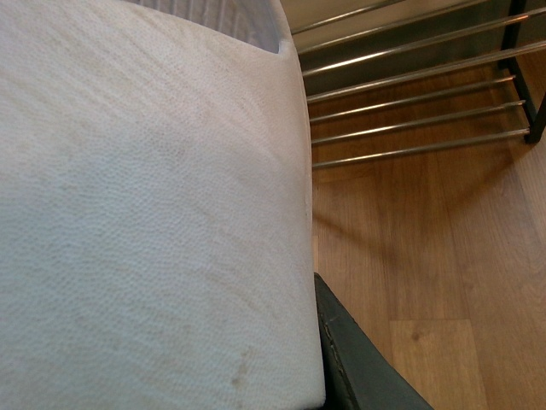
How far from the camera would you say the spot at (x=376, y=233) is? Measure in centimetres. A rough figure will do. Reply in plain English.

The spot at (x=376, y=233) sits 54 cm from the camera.

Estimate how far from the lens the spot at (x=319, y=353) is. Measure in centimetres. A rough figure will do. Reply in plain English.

Measured from the camera, the spot at (x=319, y=353) is 7 cm away.

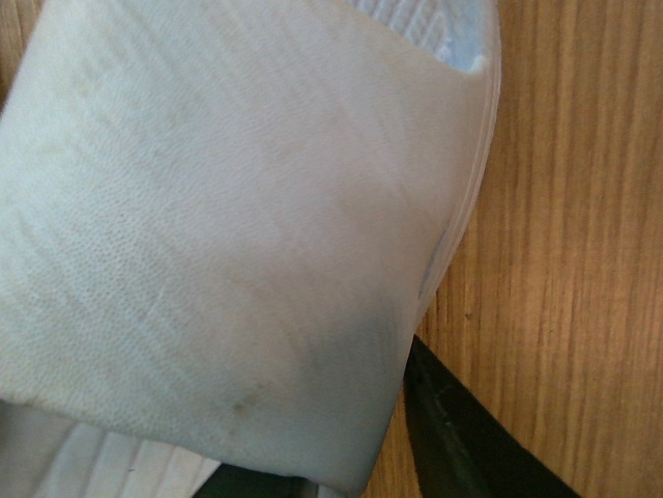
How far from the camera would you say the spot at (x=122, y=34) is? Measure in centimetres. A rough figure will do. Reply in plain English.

The spot at (x=122, y=34) sits 6 cm from the camera.

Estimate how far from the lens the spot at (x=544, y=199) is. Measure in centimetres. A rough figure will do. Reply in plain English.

Measured from the camera, the spot at (x=544, y=199) is 11 cm away.

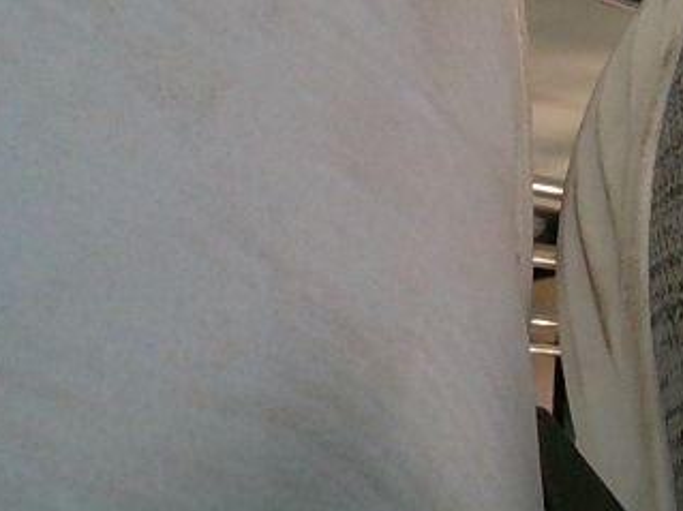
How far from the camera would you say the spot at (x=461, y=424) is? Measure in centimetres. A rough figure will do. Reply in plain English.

The spot at (x=461, y=424) sits 7 cm from the camera.

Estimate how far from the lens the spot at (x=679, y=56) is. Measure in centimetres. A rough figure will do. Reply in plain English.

Measured from the camera, the spot at (x=679, y=56) is 14 cm away.

